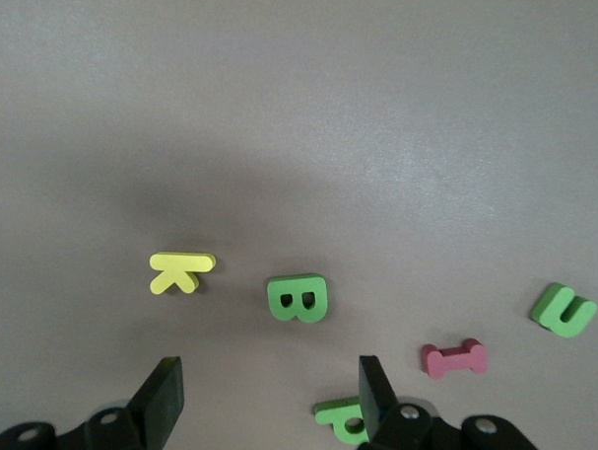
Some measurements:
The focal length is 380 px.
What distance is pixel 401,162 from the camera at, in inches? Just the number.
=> 7.8
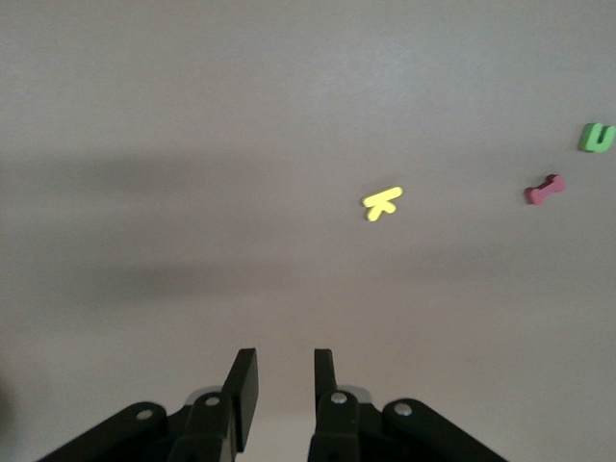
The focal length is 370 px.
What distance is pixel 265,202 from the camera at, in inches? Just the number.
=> 12.5
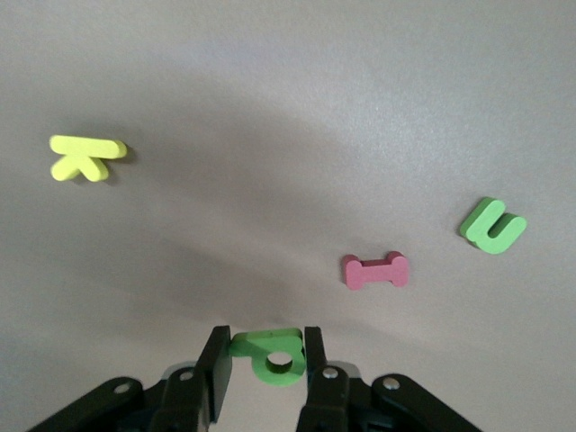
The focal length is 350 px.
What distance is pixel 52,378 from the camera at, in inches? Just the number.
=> 8.0
